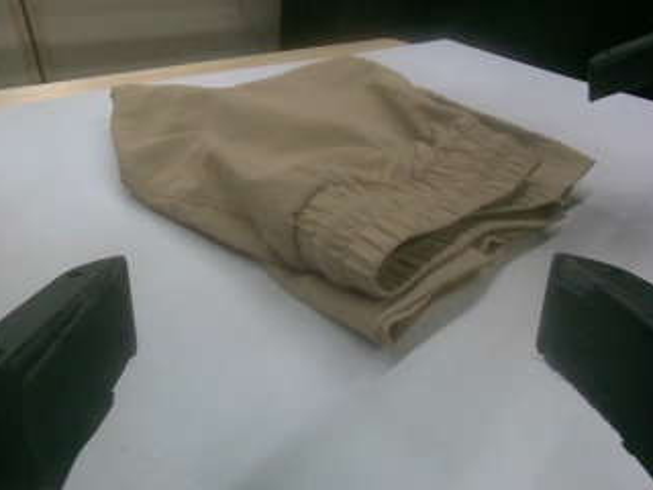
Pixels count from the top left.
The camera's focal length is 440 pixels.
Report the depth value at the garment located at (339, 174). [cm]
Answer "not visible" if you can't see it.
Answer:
21.7 centimeters.
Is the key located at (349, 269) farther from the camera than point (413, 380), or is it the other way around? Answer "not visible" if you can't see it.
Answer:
not visible
